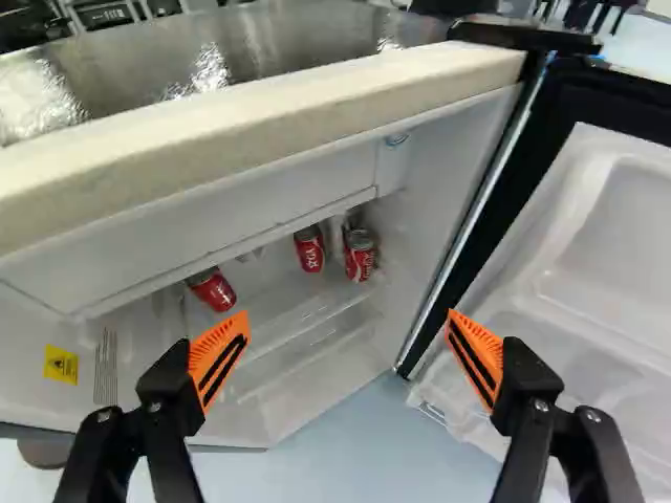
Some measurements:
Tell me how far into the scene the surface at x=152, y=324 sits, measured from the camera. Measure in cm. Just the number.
36.8
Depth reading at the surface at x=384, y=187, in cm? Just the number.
32.2
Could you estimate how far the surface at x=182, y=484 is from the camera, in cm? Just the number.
7.9
